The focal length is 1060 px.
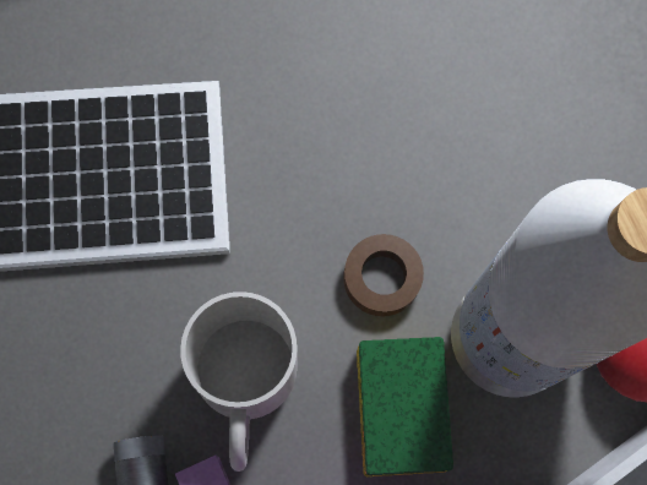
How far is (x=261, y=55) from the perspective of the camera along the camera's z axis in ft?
2.637

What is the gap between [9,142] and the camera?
0.764 metres

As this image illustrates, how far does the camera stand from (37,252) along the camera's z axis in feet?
2.453

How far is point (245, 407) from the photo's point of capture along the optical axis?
0.653m

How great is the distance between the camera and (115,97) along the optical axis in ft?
2.540

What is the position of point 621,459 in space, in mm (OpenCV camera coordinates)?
(191, 139, 671)

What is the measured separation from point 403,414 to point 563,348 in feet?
0.616

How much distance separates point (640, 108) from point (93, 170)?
413 millimetres

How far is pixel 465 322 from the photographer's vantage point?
0.690 m

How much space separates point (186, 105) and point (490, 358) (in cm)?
29.1

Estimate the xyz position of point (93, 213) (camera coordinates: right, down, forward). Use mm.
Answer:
(-162, -20, 752)

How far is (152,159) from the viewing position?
2.504 ft

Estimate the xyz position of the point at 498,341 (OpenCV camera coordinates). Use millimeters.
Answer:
(102, 58, 616)

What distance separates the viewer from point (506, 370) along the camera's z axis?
654mm

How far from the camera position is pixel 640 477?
2.393 feet
